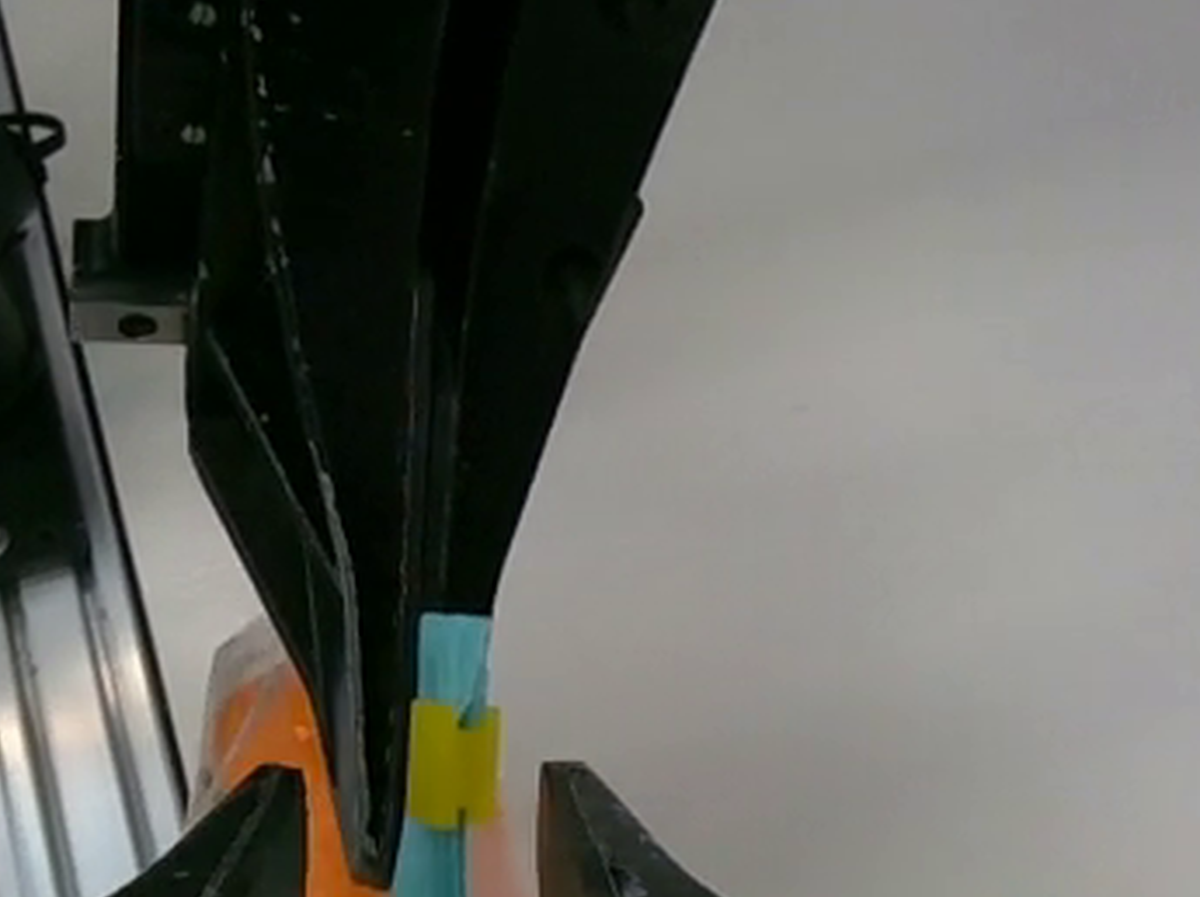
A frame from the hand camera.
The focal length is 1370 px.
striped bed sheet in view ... NO
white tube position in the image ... not in view
small yellow slider pixel ... <450, 770>
